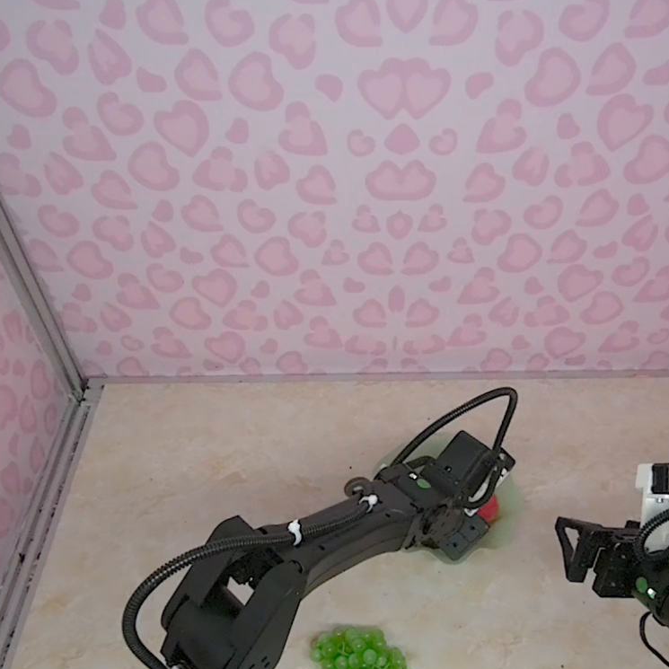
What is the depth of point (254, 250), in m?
1.073
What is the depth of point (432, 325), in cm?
118.1
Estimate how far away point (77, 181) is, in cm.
97.7
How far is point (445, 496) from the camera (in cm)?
70.7
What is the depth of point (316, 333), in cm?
119.6
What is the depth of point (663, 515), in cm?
63.4
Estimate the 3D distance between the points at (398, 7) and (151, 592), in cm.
74.7
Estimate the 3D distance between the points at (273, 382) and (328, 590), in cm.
43.5
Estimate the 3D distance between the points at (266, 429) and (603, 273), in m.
0.623
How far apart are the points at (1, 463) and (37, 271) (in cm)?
31.4
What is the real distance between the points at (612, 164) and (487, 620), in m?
0.673
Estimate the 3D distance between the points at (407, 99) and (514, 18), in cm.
16.0
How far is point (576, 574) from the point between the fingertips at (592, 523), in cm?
9.6
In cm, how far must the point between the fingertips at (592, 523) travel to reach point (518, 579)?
24.1
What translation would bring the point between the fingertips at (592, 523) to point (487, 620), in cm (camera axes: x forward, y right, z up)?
16.3, -9.0, -15.6
